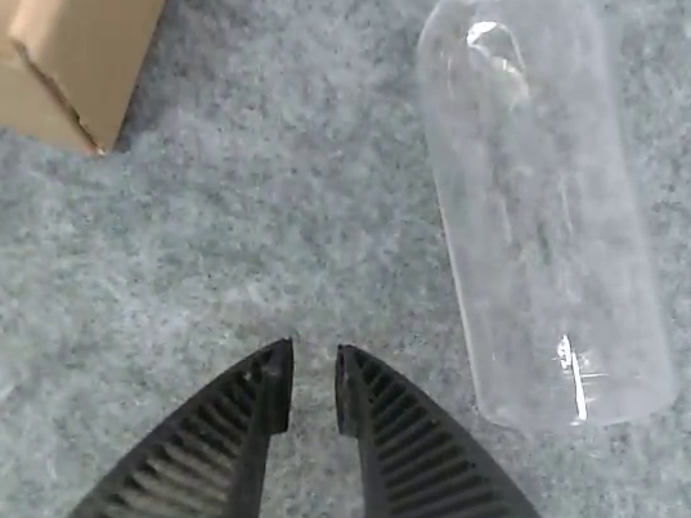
1. Please tell me the depth of the spot at pixel column 438, row 64 as seen from the camera.
[A] 10 centimetres
[B] 25 centimetres
[C] 15 centimetres
[C] 15 centimetres
2. Is it more than 10 centimetres from the camera to the spot at pixel column 117, row 256?
[A] No
[B] Yes
[B] Yes
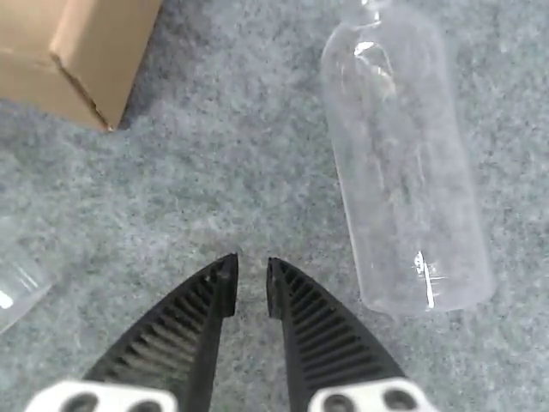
3. Please tell me the depth of the spot at pixel column 39, row 241 as seen from the camera.
[A] 9 centimetres
[B] 13 centimetres
[C] 20 centimetres
[D] 30 centimetres
[B] 13 centimetres
4. Is it more than 10 centimetres from the camera to the spot at pixel column 152, row 388?
[A] No
[B] Yes
[A] No
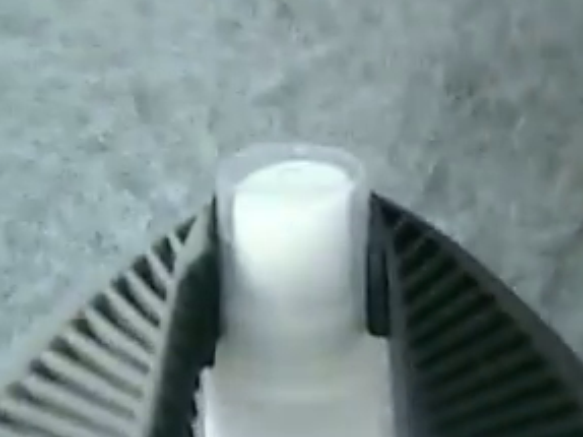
5. Please tell me the depth of the spot at pixel column 346, row 360 as seen from the camera.
[A] 7 centimetres
[B] 23 centimetres
[C] 4 centimetres
[D] 13 centimetres
[D] 13 centimetres
6. Is it more than 20 centimetres from the camera to the spot at pixel column 165, row 285?
[A] No
[B] Yes
[A] No
